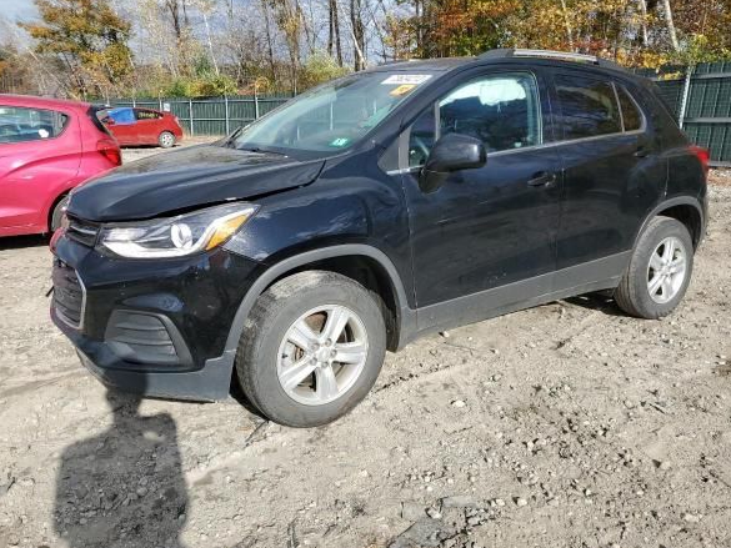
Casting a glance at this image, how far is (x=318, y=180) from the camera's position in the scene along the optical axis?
107 inches

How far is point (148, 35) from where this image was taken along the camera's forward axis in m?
37.1

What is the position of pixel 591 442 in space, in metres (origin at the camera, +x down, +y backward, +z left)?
(0.80, -2.75, -1.07)

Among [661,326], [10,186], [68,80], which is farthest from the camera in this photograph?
[68,80]

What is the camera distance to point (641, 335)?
397 cm

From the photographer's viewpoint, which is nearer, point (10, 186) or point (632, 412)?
point (632, 412)

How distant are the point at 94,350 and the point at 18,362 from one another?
1395 millimetres

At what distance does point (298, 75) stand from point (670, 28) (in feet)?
61.8

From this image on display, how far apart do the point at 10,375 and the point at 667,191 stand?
171 inches

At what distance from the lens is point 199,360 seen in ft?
8.32

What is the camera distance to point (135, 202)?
257cm

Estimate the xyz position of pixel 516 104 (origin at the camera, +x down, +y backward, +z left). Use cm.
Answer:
(-99, -337, -88)

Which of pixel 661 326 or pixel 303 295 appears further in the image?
pixel 661 326

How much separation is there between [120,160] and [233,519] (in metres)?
5.13

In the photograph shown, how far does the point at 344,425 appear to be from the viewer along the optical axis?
2944mm

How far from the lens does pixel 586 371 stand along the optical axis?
346cm

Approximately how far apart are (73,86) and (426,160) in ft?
144

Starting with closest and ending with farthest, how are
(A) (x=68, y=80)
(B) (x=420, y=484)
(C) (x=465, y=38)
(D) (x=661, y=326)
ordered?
1. (B) (x=420, y=484)
2. (D) (x=661, y=326)
3. (C) (x=465, y=38)
4. (A) (x=68, y=80)

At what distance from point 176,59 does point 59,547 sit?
38.6 metres

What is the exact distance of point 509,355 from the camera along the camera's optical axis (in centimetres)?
367

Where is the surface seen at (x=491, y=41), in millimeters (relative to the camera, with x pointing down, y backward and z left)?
(-8011, -19977, -4354)

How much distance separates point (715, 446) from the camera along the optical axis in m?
2.71
